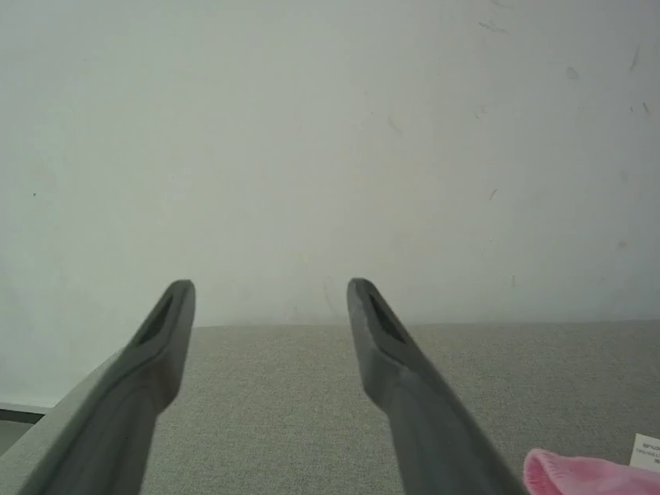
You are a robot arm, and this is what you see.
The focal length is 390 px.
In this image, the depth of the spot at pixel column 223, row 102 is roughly 19.6 in.
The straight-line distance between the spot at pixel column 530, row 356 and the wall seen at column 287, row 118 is 14.9 in.
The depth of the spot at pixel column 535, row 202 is 20.1 in.
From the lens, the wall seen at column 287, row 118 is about 19.6 in away.
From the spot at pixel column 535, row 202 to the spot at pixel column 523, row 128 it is 3.8 in.
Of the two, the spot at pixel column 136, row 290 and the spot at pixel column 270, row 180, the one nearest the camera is the spot at pixel column 270, row 180.
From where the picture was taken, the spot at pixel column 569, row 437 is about 11.3 in away.
